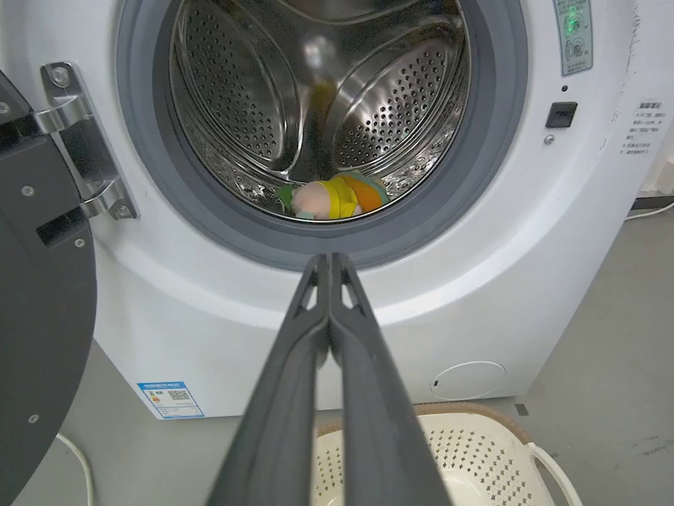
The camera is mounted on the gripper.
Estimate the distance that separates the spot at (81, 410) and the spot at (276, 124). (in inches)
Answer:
25.0 in
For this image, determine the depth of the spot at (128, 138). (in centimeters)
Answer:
29.5 cm
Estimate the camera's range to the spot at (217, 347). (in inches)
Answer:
17.6 in
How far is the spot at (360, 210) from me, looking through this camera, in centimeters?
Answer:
52.7 cm
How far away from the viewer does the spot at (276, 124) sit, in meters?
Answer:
0.659 m
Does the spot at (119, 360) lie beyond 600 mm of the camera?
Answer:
nope
